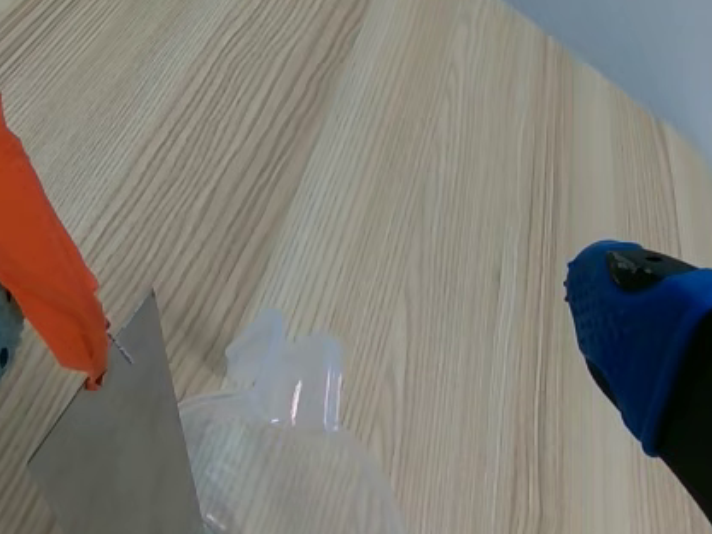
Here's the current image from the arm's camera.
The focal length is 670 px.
Q: How far into the scene is the point at (388, 463), counting from the camera? [centimeters]
A: 31.1 cm
Q: How far into the scene is the point at (17, 188), counting from the camera? [centimeters]
A: 9.2 cm
Q: How far into the scene is the point at (441, 191), counting from the camera? [centimeters]
A: 42.7 cm
Q: How far into the scene is the point at (665, 311), counting from the camera? [centimeters]
A: 8.6 cm
Q: How far into the scene is the point at (393, 510), counting from the camera? [centimeters]
A: 30.0 cm
Q: How far into the scene is the point at (697, 458), counting from the camera? [centimeters]
A: 8.4 cm
Q: 7 cm — is the point at (642, 437) closer than that to the camera?
A: No
Q: how far is the point at (388, 463) from the point at (17, 188) in real life
[centimeters]
A: 24.9 cm
